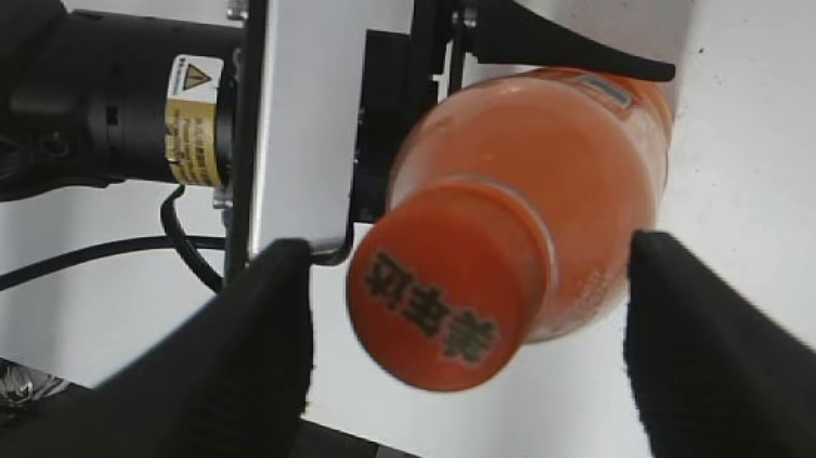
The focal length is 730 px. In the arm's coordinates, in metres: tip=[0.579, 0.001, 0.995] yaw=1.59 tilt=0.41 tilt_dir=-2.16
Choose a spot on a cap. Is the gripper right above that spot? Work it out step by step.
Cap: at (442, 307)
Where the gripper would land: (471, 290)
Error right in the picture ≈ 0.000 m
Error up in the picture ≈ 0.003 m
Picture right, in the arm's axes = (cos(yaw), sin(yaw)) = (cos(1.59), sin(1.59)) = (-0.019, 1.000)
Picture up, in the arm's axes = (-sin(yaw), cos(yaw)) = (-1.000, -0.019)
Move = error right × picture right + error up × picture up = 0.000 × (-0.019, 1.000) + 0.003 × (-1.000, -0.019) = (-0.003, 0.000) m
Goal = tip + move = (0.579, 0.001) + (-0.003, 0.000) = (0.576, 0.001) m
Distance to move = √((-0.003)² + 0.000²) = 0.003 m
Lined up (within 0.02 m)? 0.003 < 0.02, so yes
